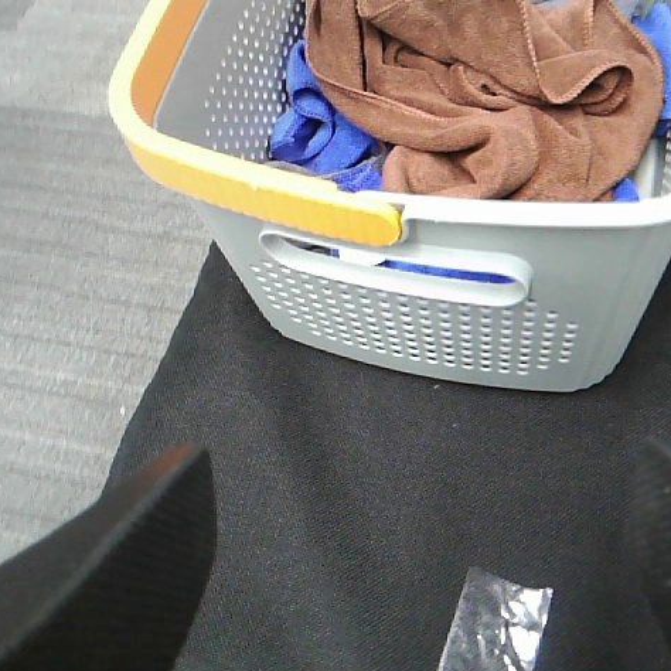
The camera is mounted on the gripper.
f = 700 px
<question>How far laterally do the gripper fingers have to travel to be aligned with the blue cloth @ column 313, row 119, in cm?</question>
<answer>left 6.7 cm</answer>
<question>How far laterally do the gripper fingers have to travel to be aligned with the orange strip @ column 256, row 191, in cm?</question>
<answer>left 6.1 cm</answer>
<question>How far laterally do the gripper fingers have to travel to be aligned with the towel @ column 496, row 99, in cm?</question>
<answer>right 4.9 cm</answer>
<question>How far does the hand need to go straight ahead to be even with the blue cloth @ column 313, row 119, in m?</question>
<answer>approx. 0.379 m</answer>
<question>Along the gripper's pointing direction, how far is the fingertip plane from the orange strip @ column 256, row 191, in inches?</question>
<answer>approx. 6.6 in</answer>
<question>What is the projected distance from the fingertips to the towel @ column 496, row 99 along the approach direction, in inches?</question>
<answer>approx. 12.9 in</answer>
